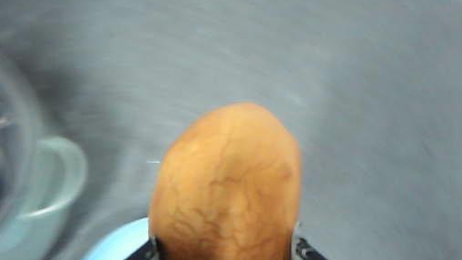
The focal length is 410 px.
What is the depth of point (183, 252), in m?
0.119
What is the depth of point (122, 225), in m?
0.468
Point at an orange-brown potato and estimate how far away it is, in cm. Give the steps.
Location: (225, 202)
Edge pixels: (150, 224), (290, 240)
Size in the image = sqrt((290 - 150)^2 + (240 - 224)^2) = 141 px
True size ≈ 4.3 cm
Depth = focal length * true size / size in the image = 410 * 4.3 / 141 = 12.5 cm
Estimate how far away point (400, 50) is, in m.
0.587
